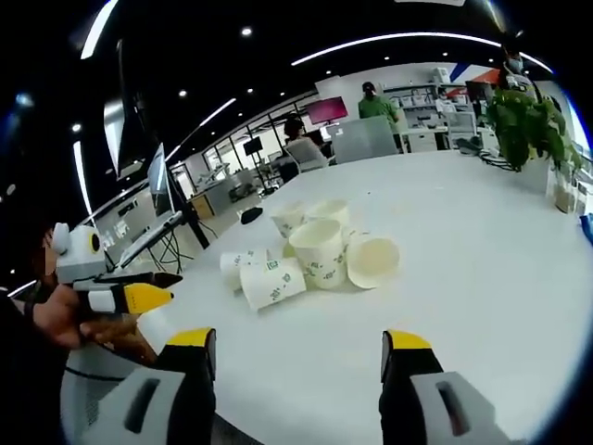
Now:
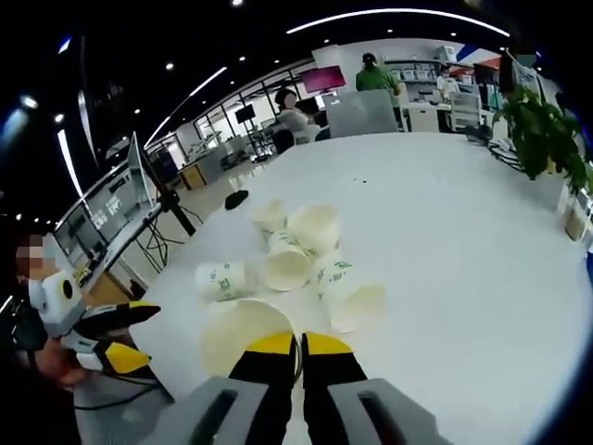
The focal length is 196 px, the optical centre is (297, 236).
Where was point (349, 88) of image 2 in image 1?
[351, 118]
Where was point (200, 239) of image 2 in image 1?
[217, 247]
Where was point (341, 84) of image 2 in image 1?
[343, 115]
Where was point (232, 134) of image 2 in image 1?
[239, 167]
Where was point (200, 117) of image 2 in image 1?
[209, 148]
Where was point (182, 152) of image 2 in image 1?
[190, 182]
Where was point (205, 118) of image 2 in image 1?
[213, 149]
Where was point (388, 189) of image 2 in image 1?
[391, 196]
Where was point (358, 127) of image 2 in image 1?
[361, 153]
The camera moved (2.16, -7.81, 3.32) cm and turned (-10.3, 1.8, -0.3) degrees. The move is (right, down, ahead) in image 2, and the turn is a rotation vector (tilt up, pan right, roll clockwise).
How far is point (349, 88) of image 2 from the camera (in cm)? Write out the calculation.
Match in image 1: (351, 118)
Lens distortion: too large to triangulate
Depth by eye ≈ 331.4 cm
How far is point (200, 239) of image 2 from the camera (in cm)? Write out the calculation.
Match in image 1: (217, 247)
Lens distortion: too large to triangulate
Depth by eye ≈ 53.4 cm
